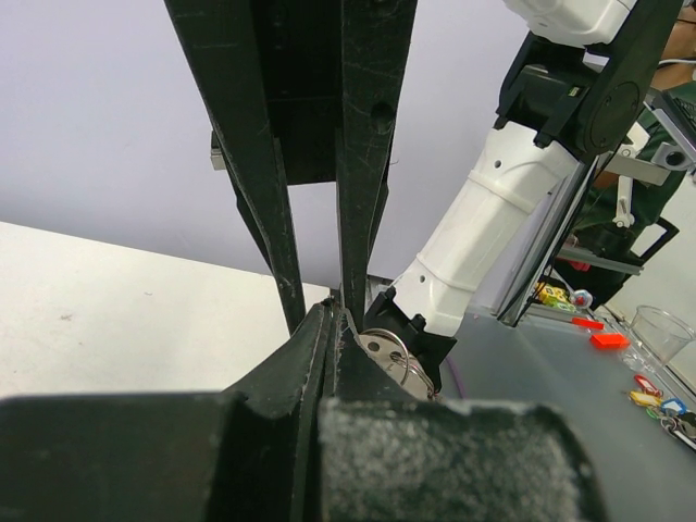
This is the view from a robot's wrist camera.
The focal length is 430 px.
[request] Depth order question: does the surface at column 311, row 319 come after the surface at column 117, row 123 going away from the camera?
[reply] Nope
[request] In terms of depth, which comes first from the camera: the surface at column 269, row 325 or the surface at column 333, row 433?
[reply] The surface at column 333, row 433
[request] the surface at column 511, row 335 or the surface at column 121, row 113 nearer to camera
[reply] The surface at column 121, row 113
